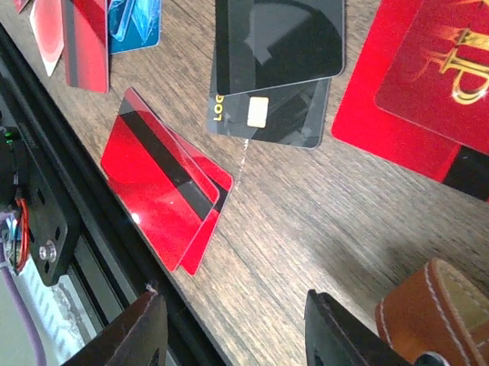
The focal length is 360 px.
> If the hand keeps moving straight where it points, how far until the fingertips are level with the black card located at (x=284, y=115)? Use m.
0.053 m.
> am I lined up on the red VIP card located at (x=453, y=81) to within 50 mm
No.
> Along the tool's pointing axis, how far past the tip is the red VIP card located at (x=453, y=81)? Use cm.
2.3 cm.
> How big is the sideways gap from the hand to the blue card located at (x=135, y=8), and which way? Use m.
0.052 m to the left.
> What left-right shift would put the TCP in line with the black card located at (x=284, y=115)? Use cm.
1.7 cm to the right.
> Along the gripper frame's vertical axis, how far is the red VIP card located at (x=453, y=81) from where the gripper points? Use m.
0.057 m up.
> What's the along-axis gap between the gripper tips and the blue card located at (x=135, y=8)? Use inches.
5.1 in.
